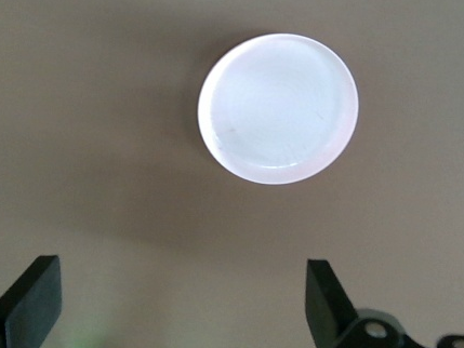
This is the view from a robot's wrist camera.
**Can you estimate how wide the plate at 278,104 actually is?**
About 18.6 centimeters

